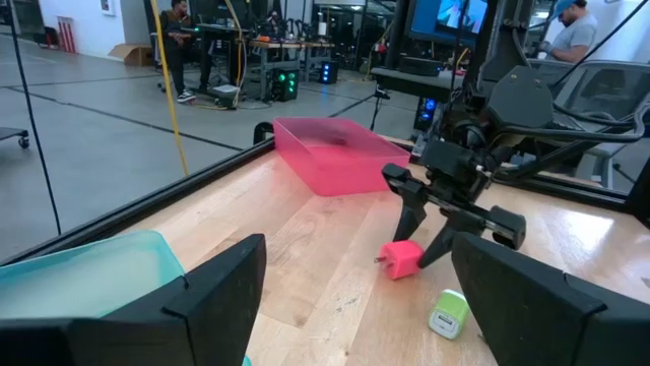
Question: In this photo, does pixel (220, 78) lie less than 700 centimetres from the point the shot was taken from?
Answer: Yes

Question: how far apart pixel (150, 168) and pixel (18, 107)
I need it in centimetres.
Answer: That's roughly 209.7 centimetres.

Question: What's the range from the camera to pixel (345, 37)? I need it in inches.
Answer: Depth: 213.7 inches.

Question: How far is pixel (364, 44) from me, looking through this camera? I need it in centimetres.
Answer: Depth: 546.4 centimetres.

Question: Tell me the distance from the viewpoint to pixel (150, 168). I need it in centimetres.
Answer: Roughly 242.2 centimetres.

